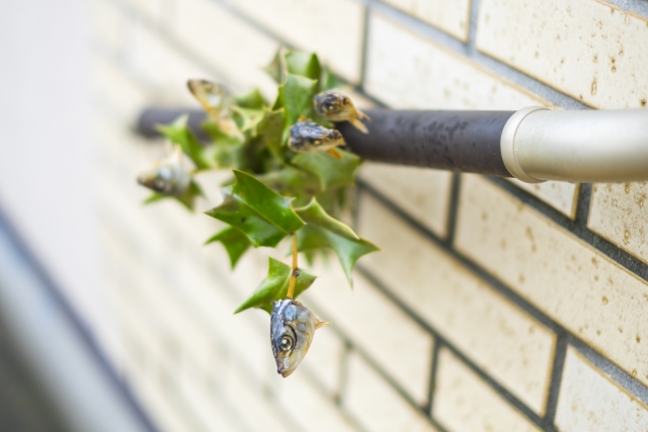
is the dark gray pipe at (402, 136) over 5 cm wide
No.
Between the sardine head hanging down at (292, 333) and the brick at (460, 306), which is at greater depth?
brick
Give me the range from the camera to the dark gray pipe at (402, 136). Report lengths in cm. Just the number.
59.7
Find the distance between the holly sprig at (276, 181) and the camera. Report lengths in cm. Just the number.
67.7
